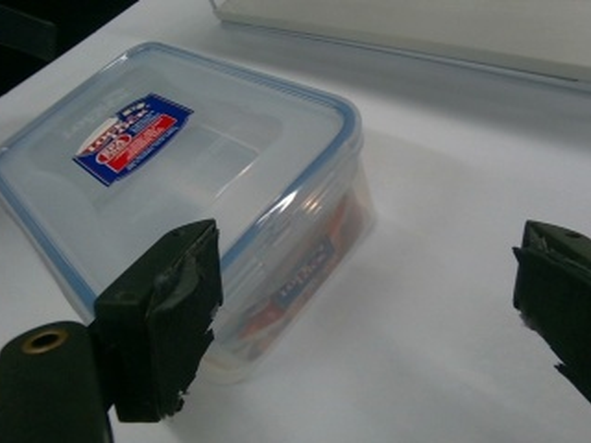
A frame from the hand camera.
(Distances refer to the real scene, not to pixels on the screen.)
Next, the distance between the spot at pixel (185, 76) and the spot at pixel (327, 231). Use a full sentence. In the real scene, the spot at pixel (185, 76) and the spot at pixel (327, 231) are separated by 112 mm, point to point.
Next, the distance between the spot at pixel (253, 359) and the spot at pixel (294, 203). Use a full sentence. In the real scene, the spot at pixel (253, 359) and the spot at pixel (294, 203) are separated by 81 mm, point to point.
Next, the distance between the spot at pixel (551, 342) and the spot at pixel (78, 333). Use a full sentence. In the real scene, the spot at pixel (551, 342) and the spot at pixel (78, 333) are separated by 91 mm, point to point.
